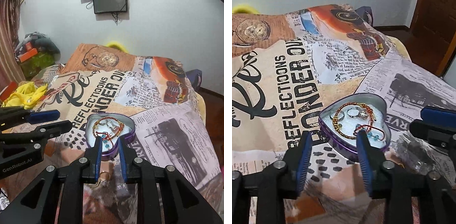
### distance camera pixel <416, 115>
0.248m

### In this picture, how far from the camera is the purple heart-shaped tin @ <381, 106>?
0.229m

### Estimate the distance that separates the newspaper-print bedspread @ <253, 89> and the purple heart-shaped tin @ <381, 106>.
0.221m

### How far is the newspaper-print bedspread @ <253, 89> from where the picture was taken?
0.246m

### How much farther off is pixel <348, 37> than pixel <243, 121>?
0.309m

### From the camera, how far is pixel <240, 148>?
0.167m

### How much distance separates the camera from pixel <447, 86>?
0.312m

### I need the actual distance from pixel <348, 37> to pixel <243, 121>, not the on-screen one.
0.453m

